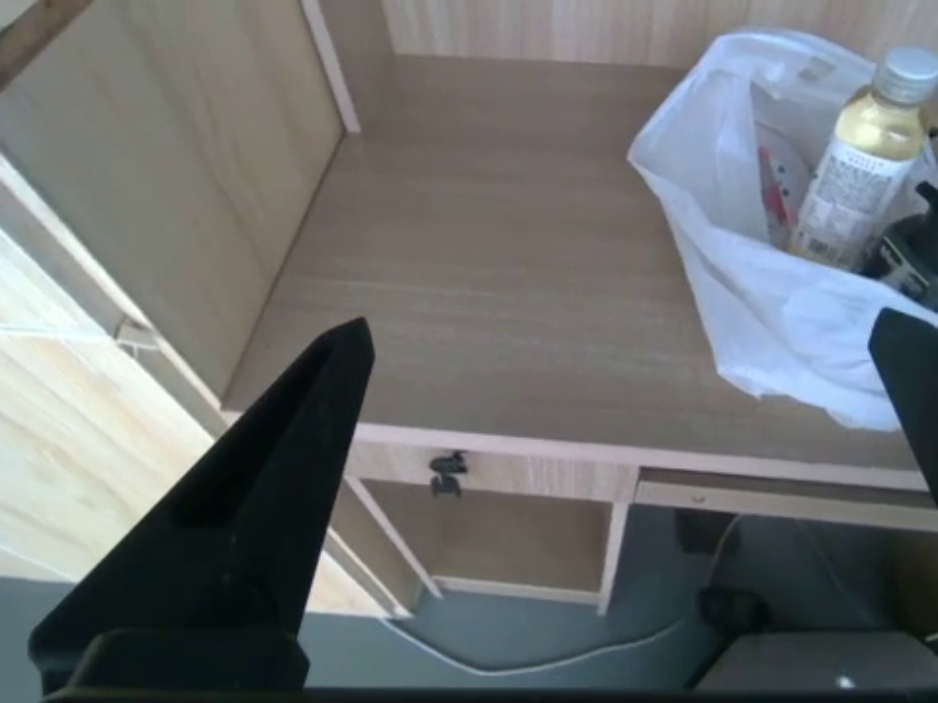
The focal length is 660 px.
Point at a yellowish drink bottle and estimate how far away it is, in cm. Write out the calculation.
Location: (878, 139)
Opposite edges: (831, 136), (906, 174)
Span in the image = sqrt((906 - 831)^2 + (174 - 136)^2) = 84 px
Actual span: about 5.9 cm
Depth = focal length * actual span / span in the image = 660 * 5.9 / 84 = 46.4 cm
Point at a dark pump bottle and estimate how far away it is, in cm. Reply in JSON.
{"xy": [917, 260], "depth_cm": 44.2}
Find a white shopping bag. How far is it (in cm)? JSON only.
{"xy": [786, 309], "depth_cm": 44.4}
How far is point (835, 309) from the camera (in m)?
0.427
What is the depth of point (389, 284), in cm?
55.1
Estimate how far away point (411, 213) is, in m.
0.598
